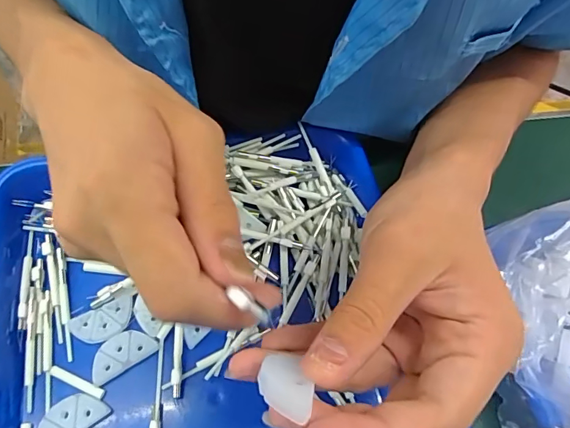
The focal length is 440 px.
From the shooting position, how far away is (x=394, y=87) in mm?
262

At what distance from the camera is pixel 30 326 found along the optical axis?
9.73 inches

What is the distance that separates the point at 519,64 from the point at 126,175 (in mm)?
285

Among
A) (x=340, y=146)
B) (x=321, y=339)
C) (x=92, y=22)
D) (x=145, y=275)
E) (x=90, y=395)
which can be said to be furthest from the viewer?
(x=340, y=146)

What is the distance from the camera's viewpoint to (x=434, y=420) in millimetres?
145

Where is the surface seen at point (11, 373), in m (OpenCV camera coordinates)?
(-0.155, 0.090, 0.239)

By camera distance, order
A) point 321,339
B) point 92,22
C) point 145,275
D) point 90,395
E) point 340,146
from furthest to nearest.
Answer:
point 340,146 > point 90,395 > point 92,22 > point 321,339 > point 145,275

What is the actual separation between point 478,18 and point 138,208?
188mm

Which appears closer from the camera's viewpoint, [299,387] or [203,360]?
[299,387]

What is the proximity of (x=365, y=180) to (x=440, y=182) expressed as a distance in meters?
0.10

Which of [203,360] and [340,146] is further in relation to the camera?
[340,146]

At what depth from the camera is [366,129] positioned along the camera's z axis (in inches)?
11.65

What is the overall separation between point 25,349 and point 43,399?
0.03m

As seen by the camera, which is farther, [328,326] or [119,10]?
[119,10]

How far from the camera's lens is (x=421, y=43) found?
23.7 centimetres

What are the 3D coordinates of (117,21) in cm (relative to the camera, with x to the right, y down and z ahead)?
(-8.5, -9.8, 21.8)

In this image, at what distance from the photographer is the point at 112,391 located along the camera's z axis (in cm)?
24.1

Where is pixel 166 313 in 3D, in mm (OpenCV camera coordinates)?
(-38, 32, 139)

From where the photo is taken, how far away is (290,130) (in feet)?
1.02

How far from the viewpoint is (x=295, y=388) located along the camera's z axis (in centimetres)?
14.4

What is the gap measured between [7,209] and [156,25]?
0.15 meters

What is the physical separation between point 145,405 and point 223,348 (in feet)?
0.17

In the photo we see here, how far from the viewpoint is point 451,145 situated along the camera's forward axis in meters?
0.23
